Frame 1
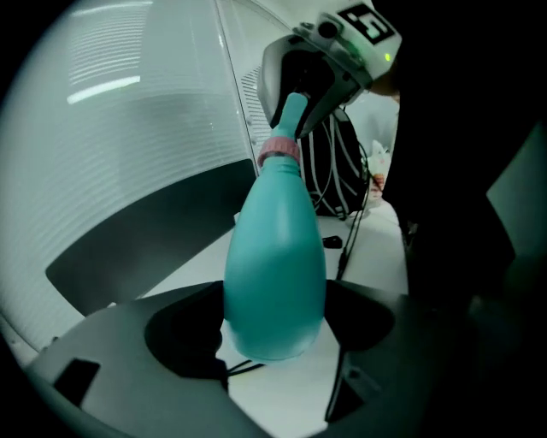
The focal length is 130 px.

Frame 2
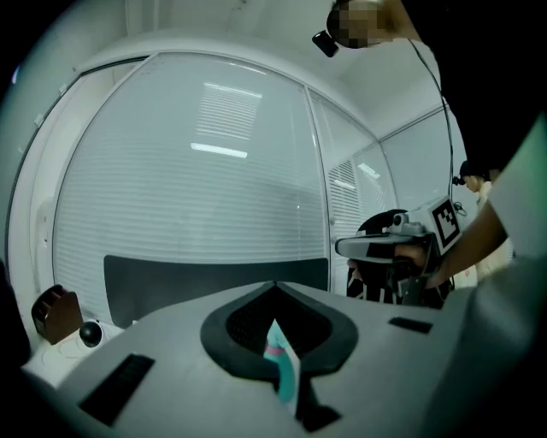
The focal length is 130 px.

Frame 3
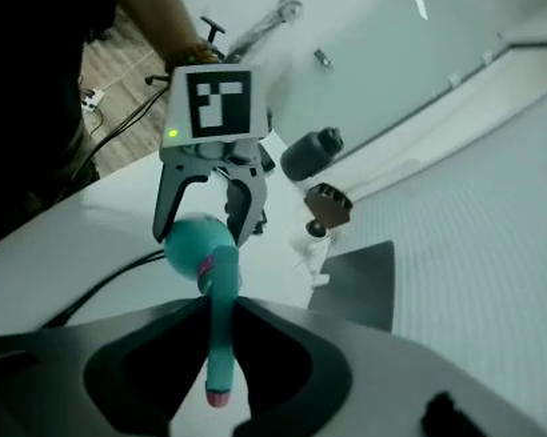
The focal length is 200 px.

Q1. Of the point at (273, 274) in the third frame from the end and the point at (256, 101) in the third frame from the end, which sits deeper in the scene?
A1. the point at (256, 101) in the third frame from the end

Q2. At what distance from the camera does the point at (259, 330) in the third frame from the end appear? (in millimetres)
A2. 60 mm

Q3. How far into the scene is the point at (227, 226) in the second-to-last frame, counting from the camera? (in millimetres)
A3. 419 mm

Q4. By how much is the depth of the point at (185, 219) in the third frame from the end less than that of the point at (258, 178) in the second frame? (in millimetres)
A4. 130 mm

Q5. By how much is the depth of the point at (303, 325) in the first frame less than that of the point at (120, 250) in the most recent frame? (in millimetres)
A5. 237 mm

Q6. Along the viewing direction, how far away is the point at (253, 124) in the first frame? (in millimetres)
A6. 546 mm

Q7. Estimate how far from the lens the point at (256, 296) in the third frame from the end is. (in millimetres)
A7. 62 mm

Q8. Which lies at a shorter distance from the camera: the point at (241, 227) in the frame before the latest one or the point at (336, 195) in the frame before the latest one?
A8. the point at (241, 227) in the frame before the latest one

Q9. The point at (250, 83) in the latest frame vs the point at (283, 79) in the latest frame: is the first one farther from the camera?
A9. no

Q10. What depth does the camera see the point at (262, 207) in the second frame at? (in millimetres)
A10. 487 mm

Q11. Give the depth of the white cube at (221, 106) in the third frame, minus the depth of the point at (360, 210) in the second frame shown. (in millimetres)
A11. -655 mm

